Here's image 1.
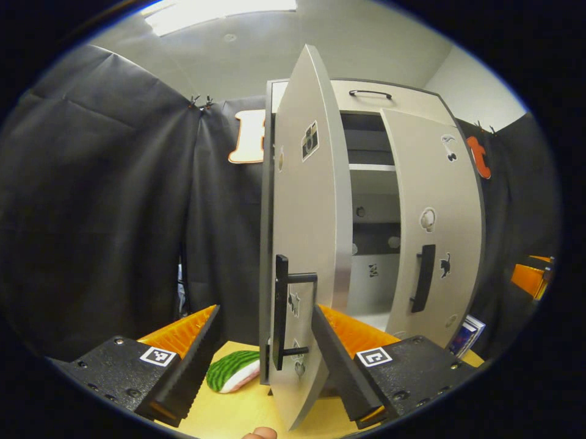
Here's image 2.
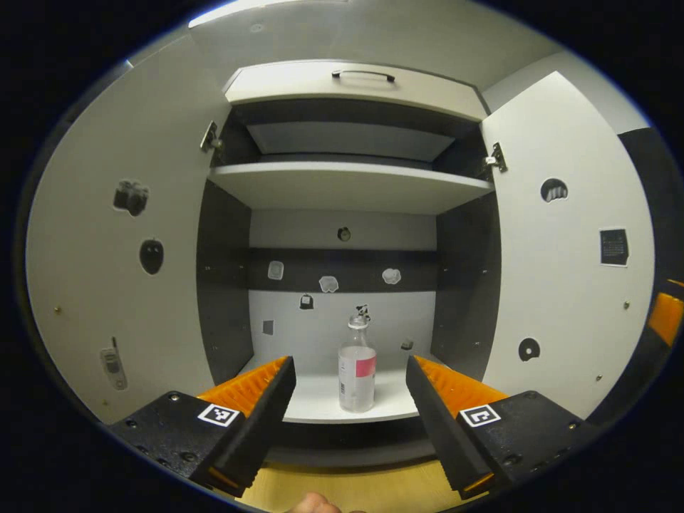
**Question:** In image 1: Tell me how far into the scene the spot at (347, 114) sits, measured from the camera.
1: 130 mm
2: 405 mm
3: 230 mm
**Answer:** 2

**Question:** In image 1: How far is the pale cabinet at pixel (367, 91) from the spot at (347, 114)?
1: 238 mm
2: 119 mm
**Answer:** 2

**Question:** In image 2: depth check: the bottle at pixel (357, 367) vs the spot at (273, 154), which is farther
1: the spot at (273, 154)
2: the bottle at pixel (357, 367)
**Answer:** 1

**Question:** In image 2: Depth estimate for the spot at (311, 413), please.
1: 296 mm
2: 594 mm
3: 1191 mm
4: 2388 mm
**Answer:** 1

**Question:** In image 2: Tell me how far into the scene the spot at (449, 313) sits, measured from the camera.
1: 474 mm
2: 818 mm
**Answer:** 1

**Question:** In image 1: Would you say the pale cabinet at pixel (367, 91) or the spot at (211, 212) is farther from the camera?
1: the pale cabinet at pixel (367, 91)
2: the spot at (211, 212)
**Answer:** 2

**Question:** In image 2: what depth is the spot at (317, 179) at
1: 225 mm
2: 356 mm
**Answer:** 2

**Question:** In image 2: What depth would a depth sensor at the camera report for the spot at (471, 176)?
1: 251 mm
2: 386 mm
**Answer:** 2

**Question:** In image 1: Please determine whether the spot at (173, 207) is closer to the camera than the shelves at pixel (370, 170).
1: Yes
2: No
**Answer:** 2

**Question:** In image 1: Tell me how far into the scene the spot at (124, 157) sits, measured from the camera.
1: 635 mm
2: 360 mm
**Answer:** 2

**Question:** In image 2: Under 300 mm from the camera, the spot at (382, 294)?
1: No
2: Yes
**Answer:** 1

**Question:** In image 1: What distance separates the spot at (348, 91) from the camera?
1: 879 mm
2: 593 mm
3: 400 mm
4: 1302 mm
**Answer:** 3

